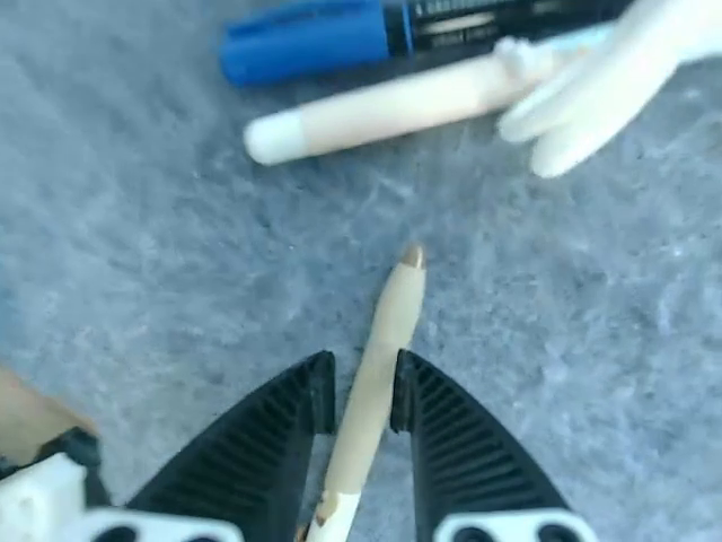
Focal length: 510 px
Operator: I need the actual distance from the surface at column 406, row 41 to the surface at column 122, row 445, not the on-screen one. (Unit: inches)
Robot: 5.2 inches
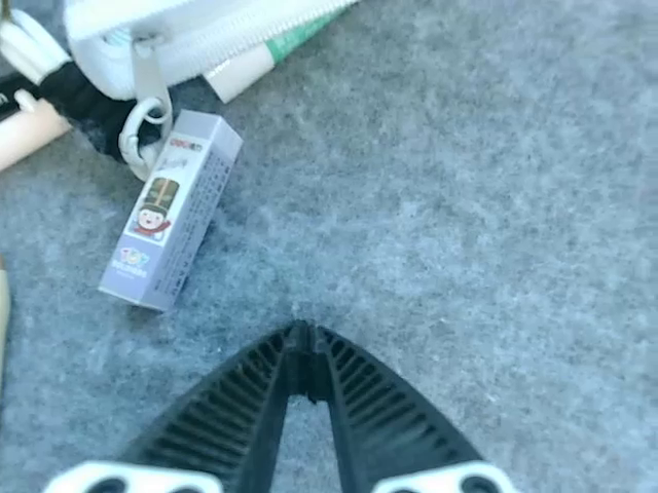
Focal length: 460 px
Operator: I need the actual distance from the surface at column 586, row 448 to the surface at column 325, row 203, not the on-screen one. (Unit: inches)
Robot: 4.0 inches
